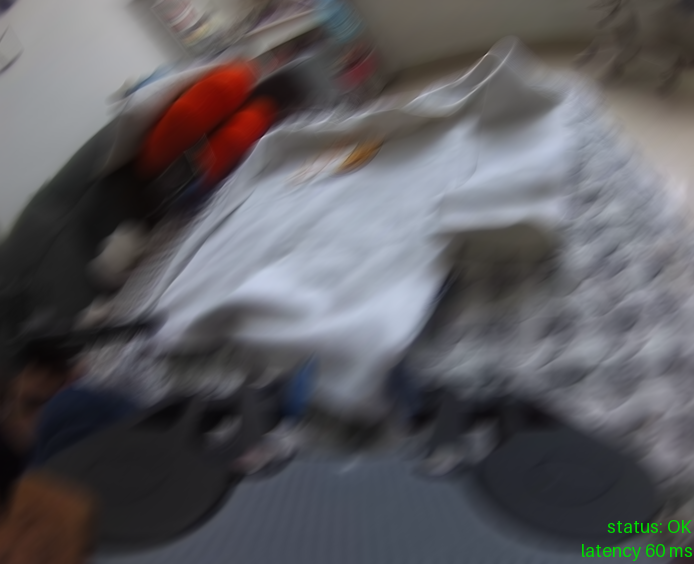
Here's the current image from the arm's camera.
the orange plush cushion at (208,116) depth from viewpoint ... 608 mm
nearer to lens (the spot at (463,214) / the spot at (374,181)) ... the spot at (463,214)
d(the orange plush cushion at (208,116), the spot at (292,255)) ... 566 mm
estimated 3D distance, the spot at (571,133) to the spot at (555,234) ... 139 mm
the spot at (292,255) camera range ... 266 mm
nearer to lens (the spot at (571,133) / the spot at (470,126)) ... the spot at (571,133)
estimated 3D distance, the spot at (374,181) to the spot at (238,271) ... 158 mm
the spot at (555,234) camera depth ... 147 mm
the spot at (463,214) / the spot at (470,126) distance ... 146 mm
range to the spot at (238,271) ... 305 mm
